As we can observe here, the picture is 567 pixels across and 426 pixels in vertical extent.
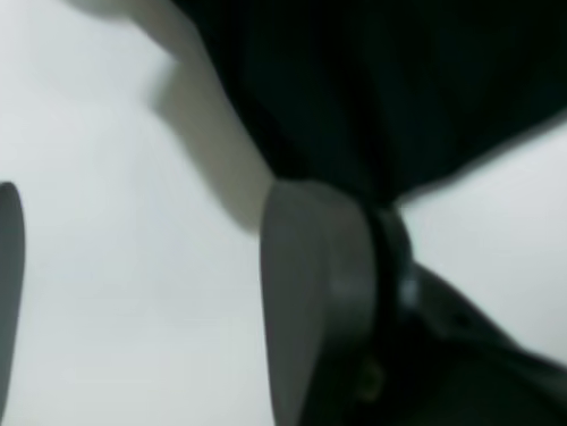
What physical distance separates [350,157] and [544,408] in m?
0.191

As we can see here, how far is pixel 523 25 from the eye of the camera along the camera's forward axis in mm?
282

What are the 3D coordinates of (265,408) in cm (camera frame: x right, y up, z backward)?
(-0.7, -7.5, -23.6)

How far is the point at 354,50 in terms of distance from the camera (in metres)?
0.259

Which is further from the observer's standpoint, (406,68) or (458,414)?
(406,68)

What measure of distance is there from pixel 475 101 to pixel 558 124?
0.115 ft

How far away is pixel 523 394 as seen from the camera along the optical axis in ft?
0.232

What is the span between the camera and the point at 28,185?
239 mm

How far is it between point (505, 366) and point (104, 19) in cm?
23.2

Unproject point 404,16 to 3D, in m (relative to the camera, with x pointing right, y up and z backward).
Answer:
(0.046, 0.079, -0.271)

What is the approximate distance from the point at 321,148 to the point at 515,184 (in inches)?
3.22

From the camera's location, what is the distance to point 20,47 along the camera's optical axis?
251mm

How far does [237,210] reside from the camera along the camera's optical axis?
0.825 ft

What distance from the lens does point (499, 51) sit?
27.9cm

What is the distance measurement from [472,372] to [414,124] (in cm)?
19.3

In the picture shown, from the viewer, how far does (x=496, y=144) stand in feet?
0.885

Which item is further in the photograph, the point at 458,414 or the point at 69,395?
the point at 69,395

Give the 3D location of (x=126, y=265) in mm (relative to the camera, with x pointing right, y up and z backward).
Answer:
(-63, -21, -240)

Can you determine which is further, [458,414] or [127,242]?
[127,242]

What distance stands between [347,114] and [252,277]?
75 millimetres

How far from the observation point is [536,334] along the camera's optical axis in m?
0.266
